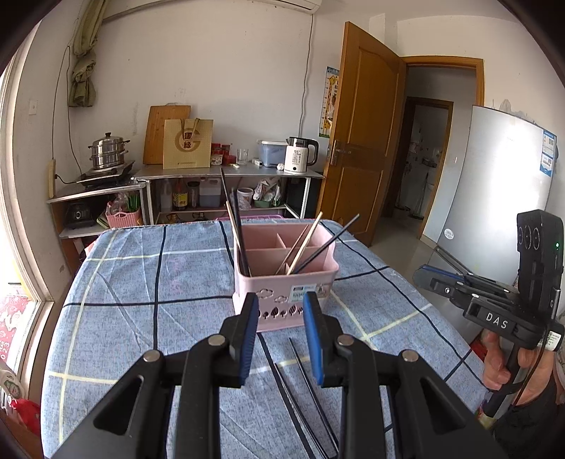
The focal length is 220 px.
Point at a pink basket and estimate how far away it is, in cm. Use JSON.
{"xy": [261, 257], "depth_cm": 31.3}
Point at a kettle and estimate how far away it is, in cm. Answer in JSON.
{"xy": [297, 163], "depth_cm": 130.5}
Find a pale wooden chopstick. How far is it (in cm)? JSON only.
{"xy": [299, 255], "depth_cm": 29.5}
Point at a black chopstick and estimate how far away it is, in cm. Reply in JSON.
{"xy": [310, 389], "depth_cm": 23.9}
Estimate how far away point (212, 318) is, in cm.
33.2
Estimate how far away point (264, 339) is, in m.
0.309
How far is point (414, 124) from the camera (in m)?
2.703
